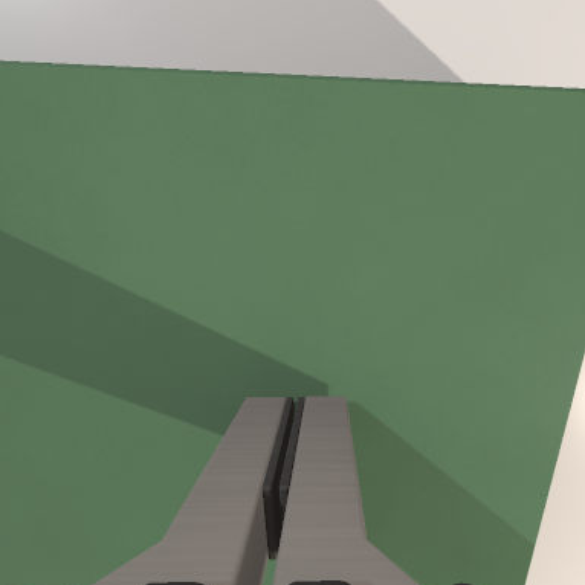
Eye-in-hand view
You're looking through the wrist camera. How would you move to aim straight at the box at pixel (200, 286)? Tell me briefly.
Translate 19mm left and 32mm up.
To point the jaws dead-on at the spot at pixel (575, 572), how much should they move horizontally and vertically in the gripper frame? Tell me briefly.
Shift it 116mm right and 109mm down.
